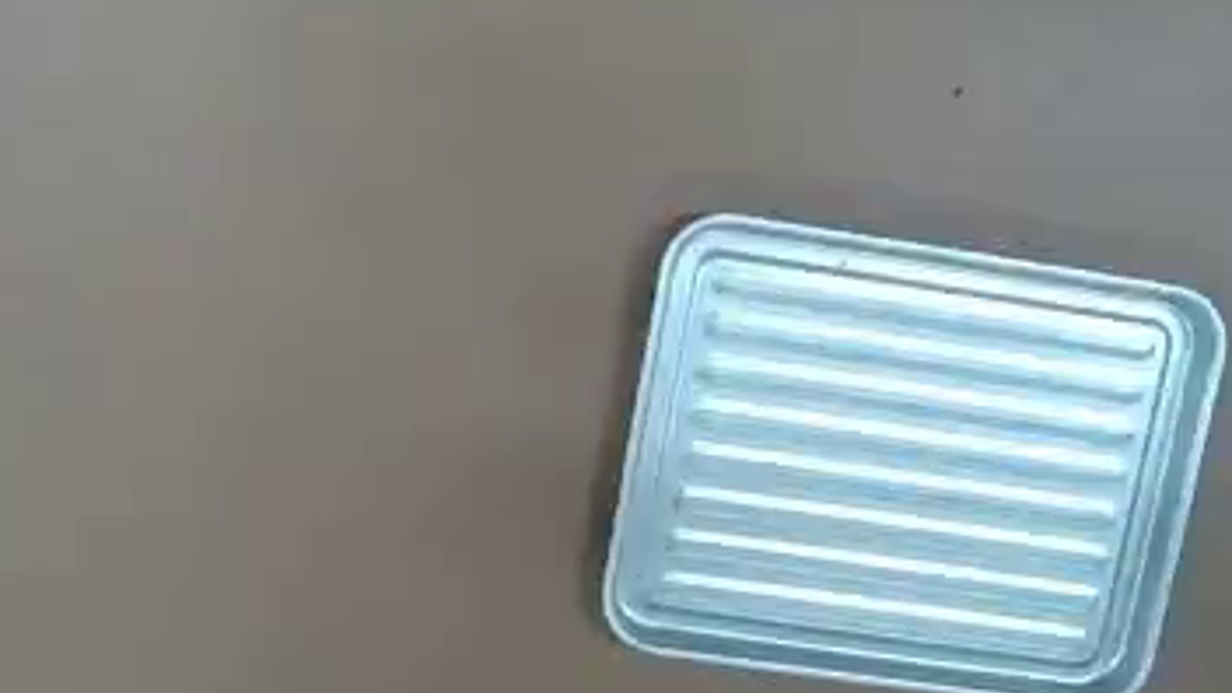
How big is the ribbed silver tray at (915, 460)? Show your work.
True size: about 25.5 cm
Opposite edges: (636, 425), (1186, 512)
Size in pixels = sqrt((1186 - 636)^2 + (512 - 425)^2) = 557 px
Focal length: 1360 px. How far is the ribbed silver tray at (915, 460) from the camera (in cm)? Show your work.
Depth = focal length * true size / size in pixels = 1360 * 25.5 / 557 = 62.3 cm
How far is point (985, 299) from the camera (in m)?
0.602
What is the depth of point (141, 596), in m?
0.608
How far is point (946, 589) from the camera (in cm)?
61.9
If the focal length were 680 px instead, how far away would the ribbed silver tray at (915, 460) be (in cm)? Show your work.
Depth = focal length * true size / size in pixels = 680 * 25.5 / 557 = 31.1 cm
